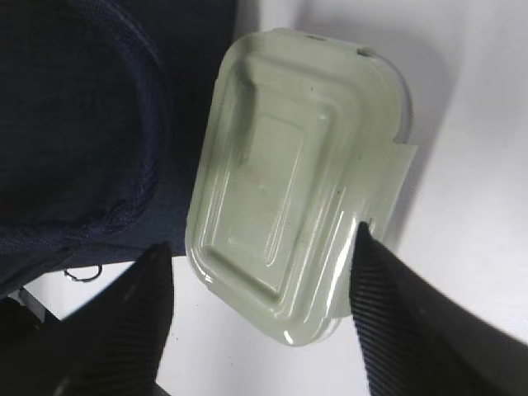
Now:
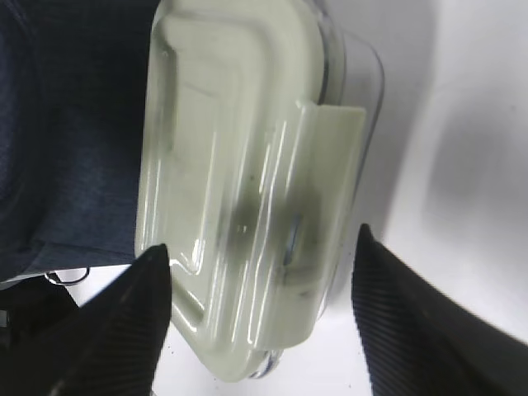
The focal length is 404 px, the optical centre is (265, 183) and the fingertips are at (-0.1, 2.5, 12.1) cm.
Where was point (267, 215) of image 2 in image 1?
[351, 220]
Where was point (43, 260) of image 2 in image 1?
[74, 258]
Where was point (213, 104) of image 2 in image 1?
[298, 133]
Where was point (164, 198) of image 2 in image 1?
[231, 203]
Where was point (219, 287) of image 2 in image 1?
[297, 274]
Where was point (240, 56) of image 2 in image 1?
[335, 103]
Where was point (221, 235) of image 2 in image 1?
[302, 234]
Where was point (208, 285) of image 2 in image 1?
[283, 273]
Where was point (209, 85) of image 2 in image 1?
[294, 119]
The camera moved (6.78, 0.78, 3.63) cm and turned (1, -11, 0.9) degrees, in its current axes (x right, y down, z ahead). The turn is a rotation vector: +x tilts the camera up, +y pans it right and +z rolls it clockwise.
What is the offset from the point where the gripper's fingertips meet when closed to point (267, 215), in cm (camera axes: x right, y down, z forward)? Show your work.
Match in image 1: (351, 220)
Lens distortion: small
Corrected for the turn = (351, 220) rotated by (-1, 11, -0.9) degrees = (438, 228)
Parallax in x = 438 - 267 = 171 px
Pixels from centre = 438 - 265 = 173 px
Depth = (focal length * move right - pixels from centre * move ahead) / parallax = (404 * 6.78 - 173 * 3.63) / 171 = (2739.12 - 627.99) / 171 = 2111.13 / 171 = 12.3 cm
Right of the camera = (x - centre x) * depth / focal length = (267 - 265) * 12.3 / 404 = 0.1 cm
Down from the camera = (y - centre y) * depth / focal length = (215 - 183) * 12.3 / 404 = 1.0 cm
Offset = (right, down, depth) - fingertips = (0.1, 1.0, 12.3) - (-0.1, 2.5, 12.1) = (0.2, -1.5, 0.2) cm
Between the fingers? maybe
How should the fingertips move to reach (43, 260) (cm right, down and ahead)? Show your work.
Match in image 1: (74, 258)
Lens distortion: small
Corrected for the turn = (74, 258) rotated by (-1, 11, -0.9) degrees = (163, 262)
Parallax in x = 163 - 43 = 120 px
Pixels from centre = 163 - 265 = -102 px
Depth = (focal length * move right - pixels from centre * move ahead) / parallax = (404 * 6.78 - (-102) * 3.63) / 120 = (2739.12 - (-370.26)) / 120 = 3109.38 / 120 = 25.9 cm
Right of the camera = (x - centre x) * depth / focal length = (43 - 265) * 25.9 / 404 = -14.2 cm
Down from the camera = (y - centre y) * depth / focal length = (260 - 183) * 25.9 / 404 = 4.9 cm
Offset = (right, down, depth) - fingertips = (-14.2, 4.9, 25.9) - (-0.1, 2.5, 12.1) = (-14.1, 2.4, 13.8) cm
Between the fingers? no
